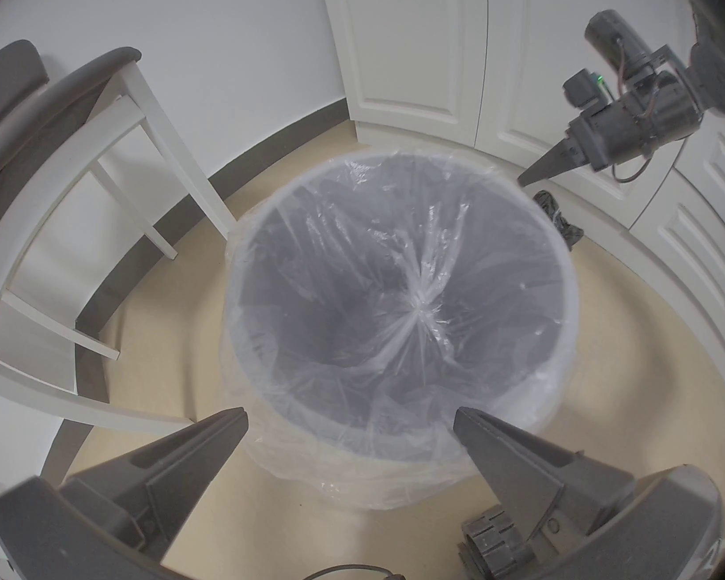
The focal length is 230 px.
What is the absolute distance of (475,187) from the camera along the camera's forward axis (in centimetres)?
17.7

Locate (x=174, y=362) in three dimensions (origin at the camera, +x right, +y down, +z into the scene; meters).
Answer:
(-0.391, 0.147, 0.370)

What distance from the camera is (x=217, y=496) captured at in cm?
23.7

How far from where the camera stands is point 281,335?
157 millimetres

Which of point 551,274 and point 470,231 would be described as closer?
point 551,274

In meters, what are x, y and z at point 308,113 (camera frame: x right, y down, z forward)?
(-0.192, -0.671, 0.725)

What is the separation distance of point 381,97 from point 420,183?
20.93 inches

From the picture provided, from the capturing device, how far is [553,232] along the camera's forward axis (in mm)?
130

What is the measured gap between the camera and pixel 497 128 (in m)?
0.398

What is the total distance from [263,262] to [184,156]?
8.95 inches

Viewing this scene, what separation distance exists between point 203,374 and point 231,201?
54.9 centimetres

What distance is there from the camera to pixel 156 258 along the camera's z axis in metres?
0.549

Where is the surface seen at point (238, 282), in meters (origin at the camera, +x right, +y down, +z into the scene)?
(-0.084, -0.006, 0.143)

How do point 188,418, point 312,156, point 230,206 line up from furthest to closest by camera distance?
point 312,156 → point 230,206 → point 188,418

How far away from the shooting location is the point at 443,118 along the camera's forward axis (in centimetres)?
46.7

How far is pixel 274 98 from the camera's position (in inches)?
23.45

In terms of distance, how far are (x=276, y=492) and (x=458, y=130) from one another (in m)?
0.797

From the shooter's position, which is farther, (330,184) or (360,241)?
(360,241)

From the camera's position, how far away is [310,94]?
0.680 m

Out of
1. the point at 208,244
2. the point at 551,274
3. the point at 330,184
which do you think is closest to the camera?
the point at 551,274

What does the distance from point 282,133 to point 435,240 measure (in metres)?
0.779

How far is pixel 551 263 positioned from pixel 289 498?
15.96 inches

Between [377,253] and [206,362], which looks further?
[206,362]
